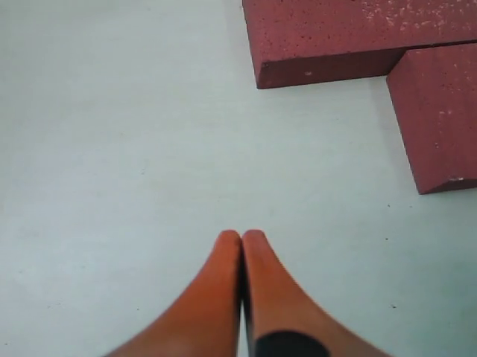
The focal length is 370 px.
| the speckled brick at x=433, y=82 left-right relation to gripper | right |
| in-hand camera vertical offset from the gripper axis to the speckled brick at x=433, y=82 (inches) | up: 1.0 |
